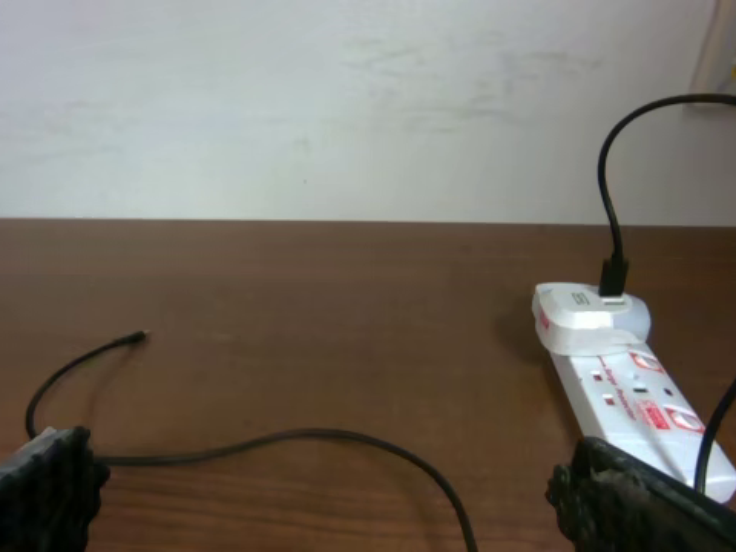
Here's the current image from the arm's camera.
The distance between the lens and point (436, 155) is 59 cm.
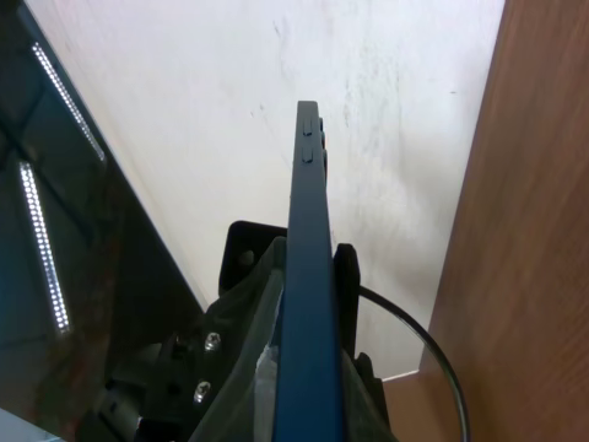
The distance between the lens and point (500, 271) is 45 cm.
